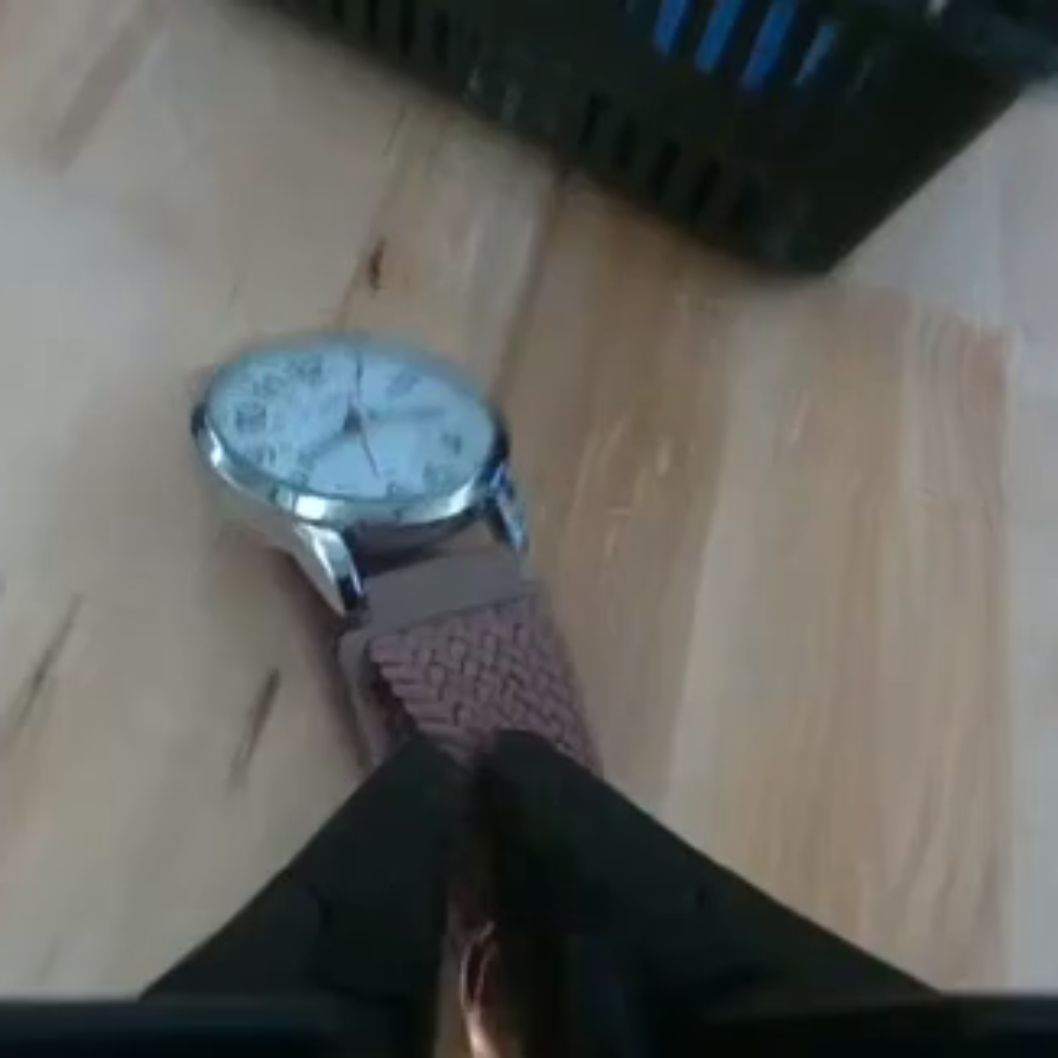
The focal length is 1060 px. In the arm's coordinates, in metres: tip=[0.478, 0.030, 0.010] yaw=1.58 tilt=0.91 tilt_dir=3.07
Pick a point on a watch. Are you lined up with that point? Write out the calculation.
Watch: pixel (381, 488)
Where the gripper would land if lowered straight down: (448, 832)
Gap right in the image: about -0.010 m
Gap up in the image: about 0.032 m
Image right, in the arm's axes = (cos(yaw), sin(yaw)) = (cos(1.58), sin(1.58)) = (-0.009, 1.000)
Image up, in the arm's axes = (-sin(yaw), cos(yaw)) = (-1.000, -0.009)
Move = gap right * image right + gap up * image up = -0.010 * (-0.009, 1.000) + 0.032 * (-1.000, -0.009) = (-0.032, -0.010) m
New position = tip + move = (0.478, 0.030) + (-0.032, -0.010) = (0.446, 0.020) m
Length of the move = sqrt((-0.032)^2 + (-0.010)^2) = 0.034 m
Lined up (within 0.02 m)? 0.034 >= 0.02, so no
